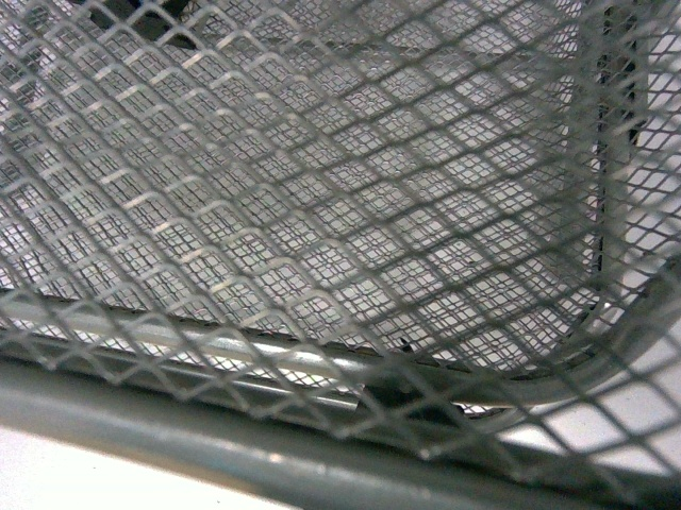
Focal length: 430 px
Q1. The spot at pixel (659,294) or the spot at pixel (218,451): which one is nearer the camera?
A1. spot at pixel (218,451)

Q2. What's the z-distance of the spot at pixel (55,321) from the camera? Answer in centimeters. Digits only.
A2. 11.0

Q3. Compute the depth of the spot at pixel (142,413) in camera coordinates. Answer in centimeters. Digits only.
A3. 8.1

Q4. Say how far the spot at pixel (128,394) is from the spot at pixel (659,294). Answer in centimeters. Digits only.
A4. 12.4

Q5. Looking at this photo, what's the depth of the spot at pixel (128,394)? Answer in centimeters. Digits only.
A5. 8.4

Q6. How far off is the spot at pixel (308,439) from whoever took this picture? Answer in centimeters. Digits only.
A6. 7.4

Q7. the depth at the spot at pixel (236,444)? Answer in centimeters. Digits only.
A7. 7.6

